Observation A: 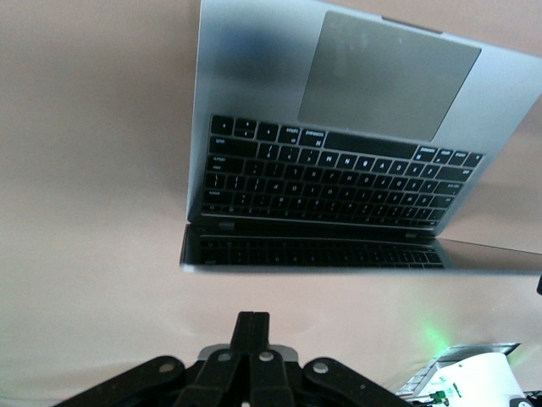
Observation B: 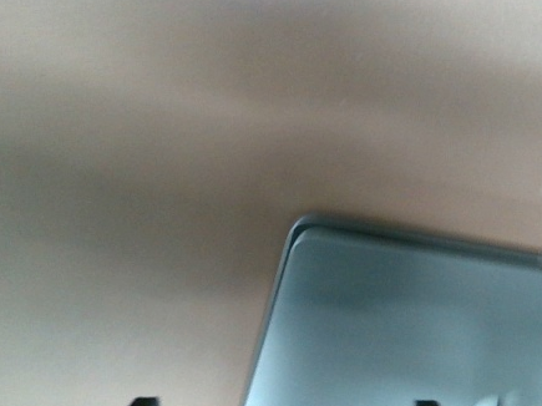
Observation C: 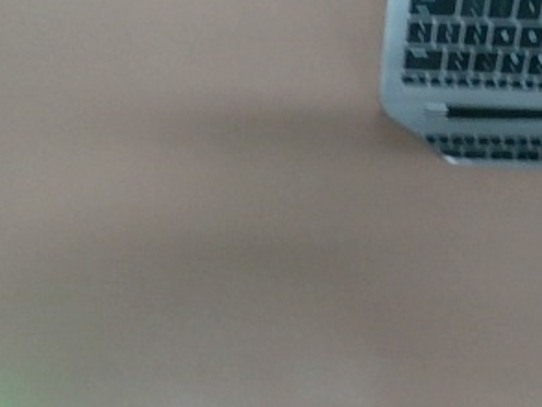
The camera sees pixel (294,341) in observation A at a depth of 52 cm.
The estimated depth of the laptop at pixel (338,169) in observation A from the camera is 32 cm.
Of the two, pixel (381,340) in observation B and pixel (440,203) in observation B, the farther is pixel (381,340) in observation B.
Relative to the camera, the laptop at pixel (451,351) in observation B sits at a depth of 26 cm.
